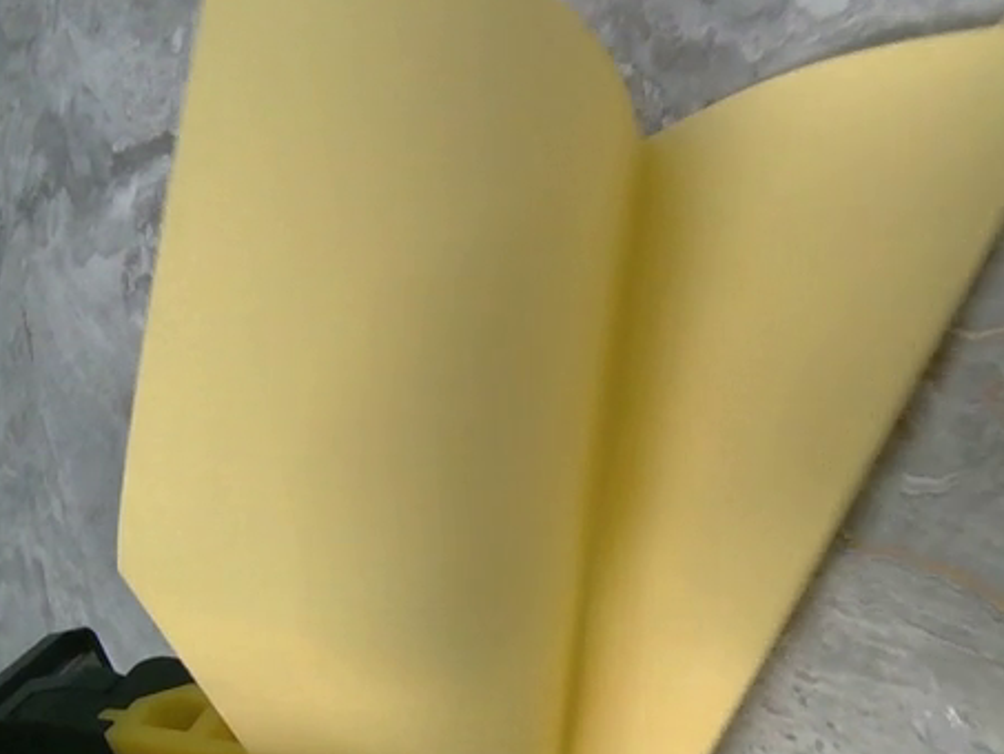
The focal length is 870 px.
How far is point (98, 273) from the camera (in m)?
0.424
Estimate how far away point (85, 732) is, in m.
0.151
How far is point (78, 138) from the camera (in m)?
0.452
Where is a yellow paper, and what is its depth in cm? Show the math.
Location: (521, 391)
Opposite edges: (171, 184), (825, 540)
Apparent size = √((825 − 171)² + (540 − 184)²) = 745 px
Physical size ≈ 10.5 cm
Distance from the camera = focal length × physical size / apparent size = 870 × 10.5 / 745 = 12.3 cm
